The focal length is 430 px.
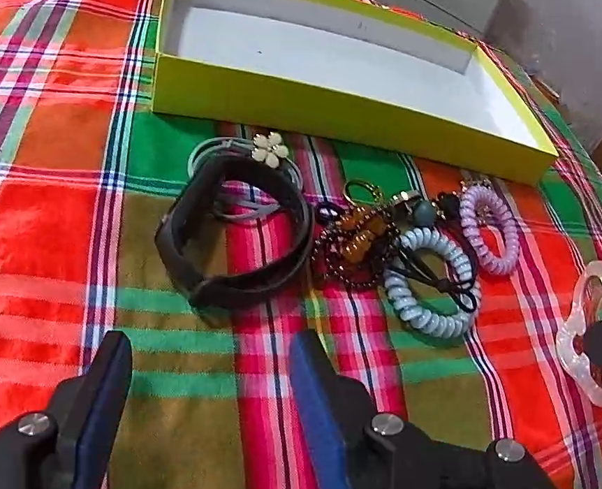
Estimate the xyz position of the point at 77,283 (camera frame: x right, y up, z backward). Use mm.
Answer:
(-77, -14, -135)

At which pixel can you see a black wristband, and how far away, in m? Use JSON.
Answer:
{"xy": [236, 281], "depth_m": 0.145}

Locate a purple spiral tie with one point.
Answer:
[466, 225]

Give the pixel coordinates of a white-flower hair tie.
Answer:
(271,150)

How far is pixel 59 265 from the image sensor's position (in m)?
0.14

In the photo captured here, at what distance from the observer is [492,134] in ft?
0.80

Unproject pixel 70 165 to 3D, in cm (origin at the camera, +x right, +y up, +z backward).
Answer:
(-9.7, 3.4, -16.1)

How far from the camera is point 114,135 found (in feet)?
0.59

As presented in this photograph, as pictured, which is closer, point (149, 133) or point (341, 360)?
point (341, 360)

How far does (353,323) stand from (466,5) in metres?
0.92

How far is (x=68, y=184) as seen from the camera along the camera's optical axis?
0.15 meters

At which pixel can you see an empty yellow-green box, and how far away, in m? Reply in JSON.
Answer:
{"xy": [320, 114], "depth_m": 0.217}

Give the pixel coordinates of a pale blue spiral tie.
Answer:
(424, 316)

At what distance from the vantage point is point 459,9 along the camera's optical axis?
2.677 feet

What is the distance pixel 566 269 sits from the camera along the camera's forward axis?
251 millimetres

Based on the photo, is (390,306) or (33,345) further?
(390,306)

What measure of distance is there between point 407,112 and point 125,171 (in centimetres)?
14.9

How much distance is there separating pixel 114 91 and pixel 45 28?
0.277 ft

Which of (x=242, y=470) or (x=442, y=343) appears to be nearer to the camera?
(x=242, y=470)

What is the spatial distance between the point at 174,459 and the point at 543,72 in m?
1.41

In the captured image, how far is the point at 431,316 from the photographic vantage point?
0.572 ft

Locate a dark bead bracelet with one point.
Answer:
(355, 239)

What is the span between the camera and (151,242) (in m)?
0.16
